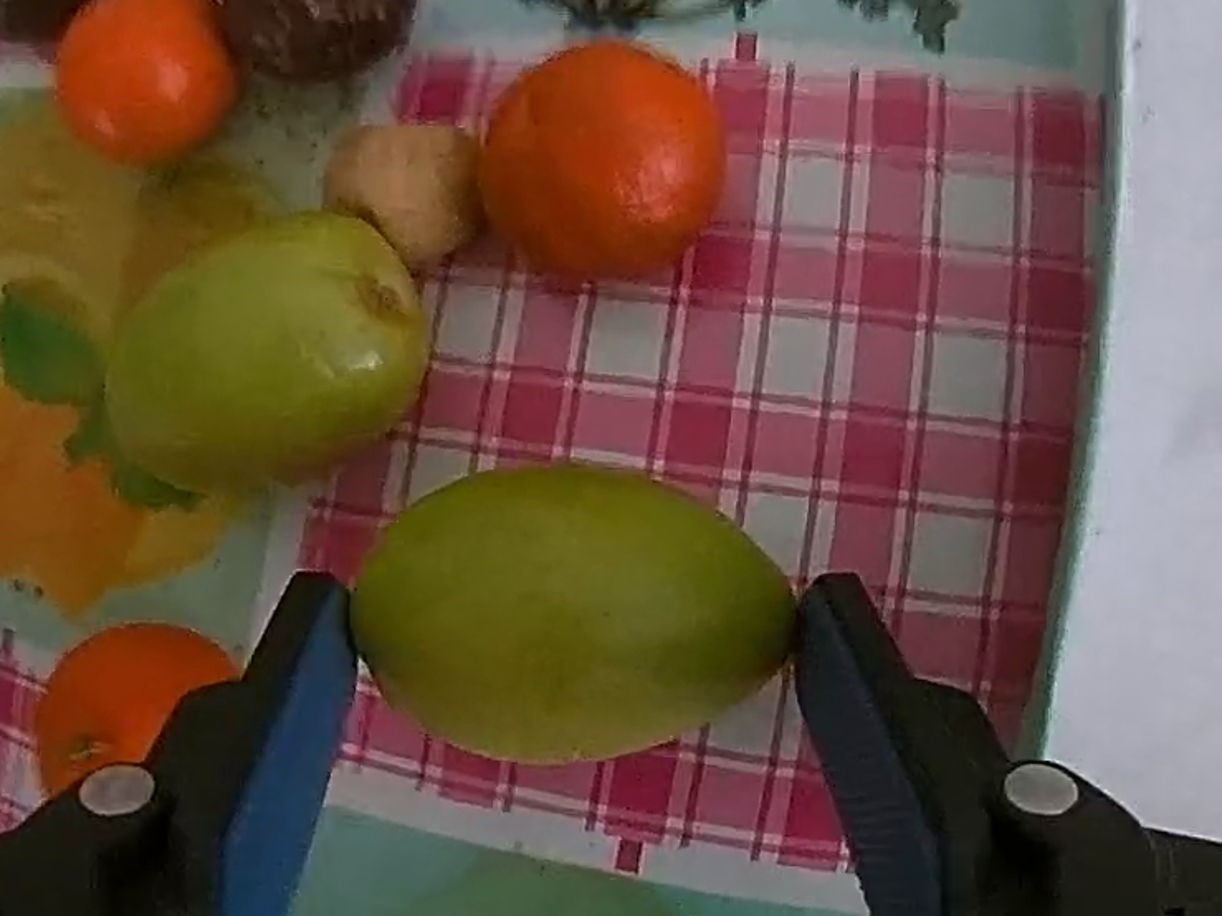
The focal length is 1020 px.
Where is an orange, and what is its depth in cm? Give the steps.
Position in the image: (602, 166)
Edge pixels: (482, 160), (723, 160)
Apparent size = 723 - 482 = 241 px
True size ≈ 3.4 cm
Depth = focal length * true size / apparent size = 1020 * 3.4 / 241 = 14.4 cm
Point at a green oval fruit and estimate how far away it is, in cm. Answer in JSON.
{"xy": [538, 614], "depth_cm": 11.2}
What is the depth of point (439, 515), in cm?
12.0
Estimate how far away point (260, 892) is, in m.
0.07
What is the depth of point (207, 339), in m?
0.13
